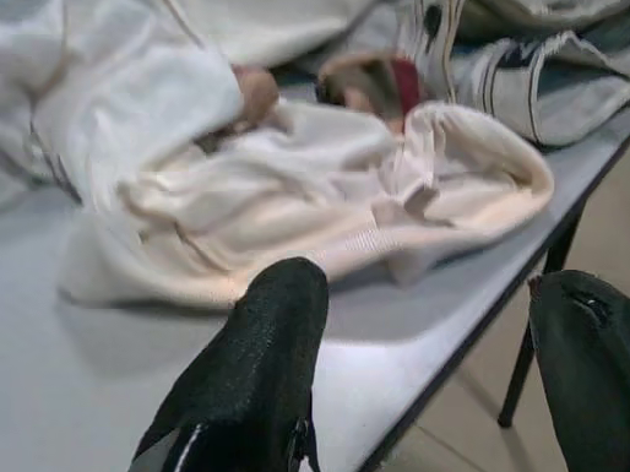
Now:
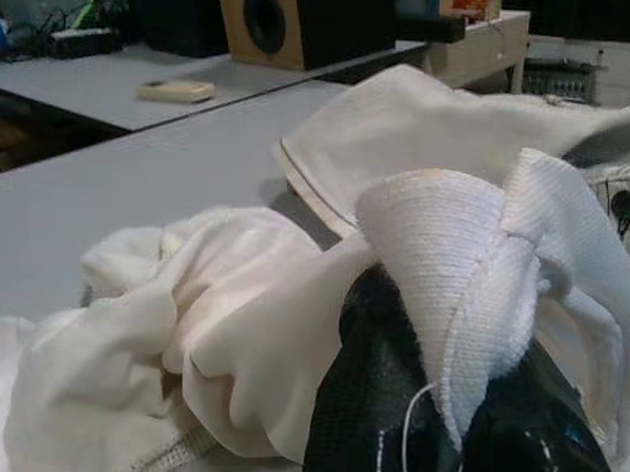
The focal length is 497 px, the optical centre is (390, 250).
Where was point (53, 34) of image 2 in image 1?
out of view
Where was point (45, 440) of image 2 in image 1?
out of view
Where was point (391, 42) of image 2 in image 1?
out of view
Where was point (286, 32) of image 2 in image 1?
out of view
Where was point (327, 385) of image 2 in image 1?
on the gripper
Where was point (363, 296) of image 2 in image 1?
on the gripper
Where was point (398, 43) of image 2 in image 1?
out of view
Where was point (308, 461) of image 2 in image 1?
on the gripper
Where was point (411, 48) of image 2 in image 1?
out of view
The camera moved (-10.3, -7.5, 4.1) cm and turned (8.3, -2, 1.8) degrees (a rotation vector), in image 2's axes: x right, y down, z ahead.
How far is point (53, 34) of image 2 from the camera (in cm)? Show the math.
Match in image 1: out of view, so can't triangulate
Estimated depth ≈ 106.6 cm
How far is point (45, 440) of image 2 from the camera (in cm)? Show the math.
Match in image 1: out of view, so can't triangulate
Estimated depth ≈ 21.1 cm
